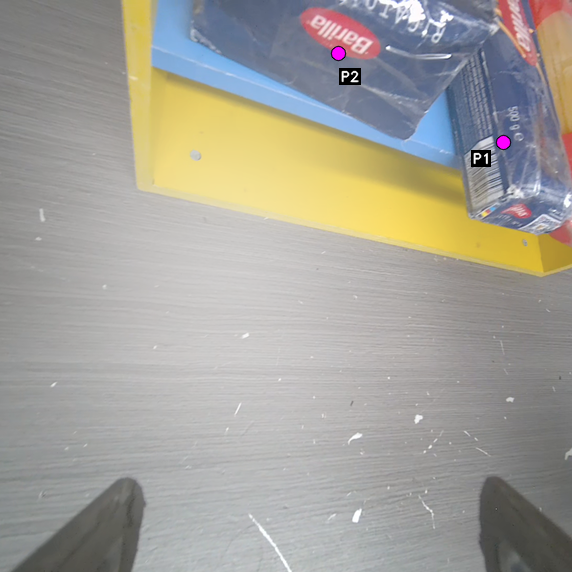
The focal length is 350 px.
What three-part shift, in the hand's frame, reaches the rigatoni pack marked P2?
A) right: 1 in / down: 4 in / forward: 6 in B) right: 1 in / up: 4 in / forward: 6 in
B
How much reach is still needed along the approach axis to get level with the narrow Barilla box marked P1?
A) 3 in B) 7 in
B
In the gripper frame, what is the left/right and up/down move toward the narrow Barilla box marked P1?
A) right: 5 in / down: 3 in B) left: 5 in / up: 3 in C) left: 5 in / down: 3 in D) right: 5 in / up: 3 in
D
